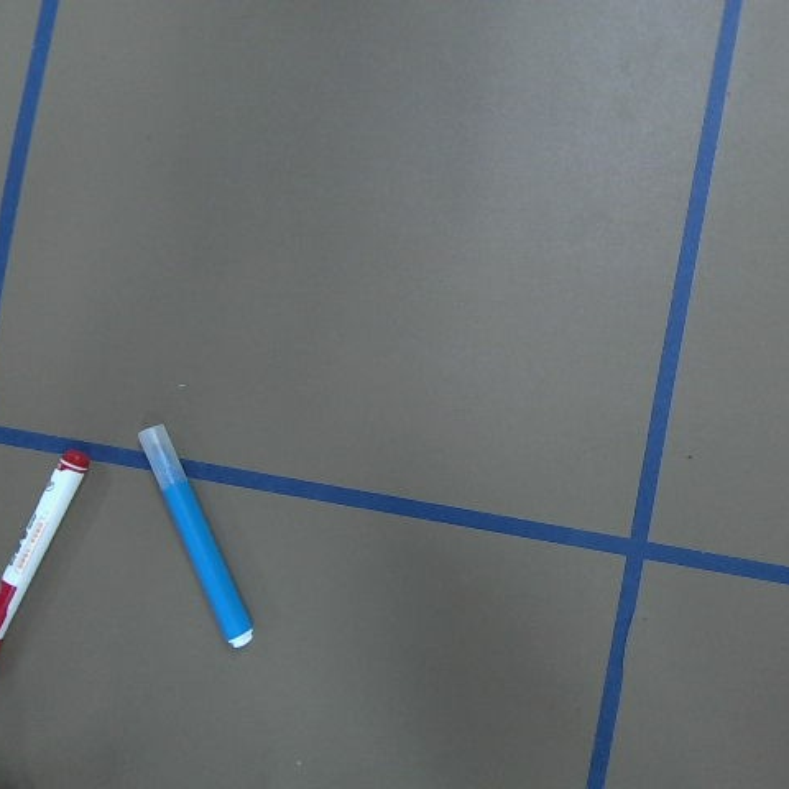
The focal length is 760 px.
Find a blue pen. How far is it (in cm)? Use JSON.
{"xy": [216, 579], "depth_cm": 42.5}
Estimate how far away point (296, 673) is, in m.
0.435
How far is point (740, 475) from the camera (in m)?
0.439
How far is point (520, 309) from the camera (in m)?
0.444
